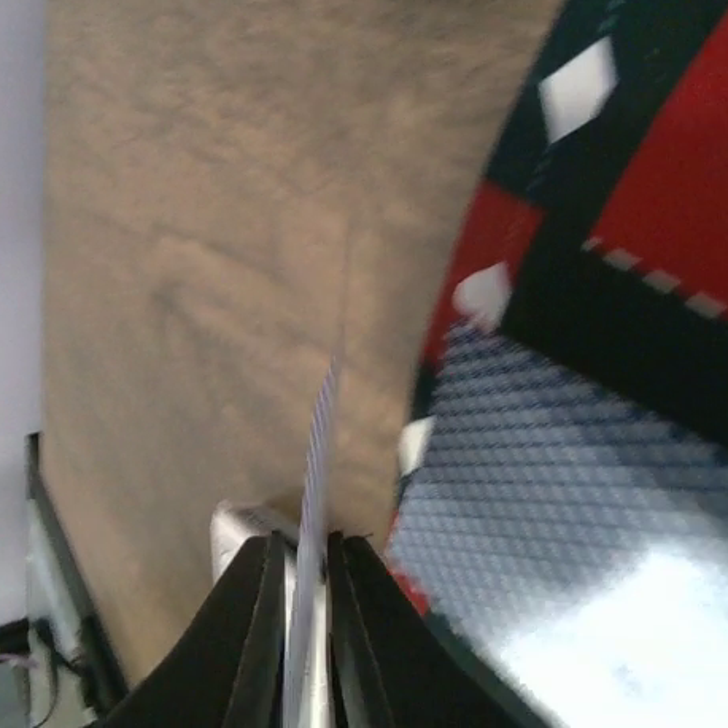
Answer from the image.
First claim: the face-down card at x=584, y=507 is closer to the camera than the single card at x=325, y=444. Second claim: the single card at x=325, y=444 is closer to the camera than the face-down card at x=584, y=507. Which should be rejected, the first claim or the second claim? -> the second claim
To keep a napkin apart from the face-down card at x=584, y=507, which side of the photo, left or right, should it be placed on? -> left
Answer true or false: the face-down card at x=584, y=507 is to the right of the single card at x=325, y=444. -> true
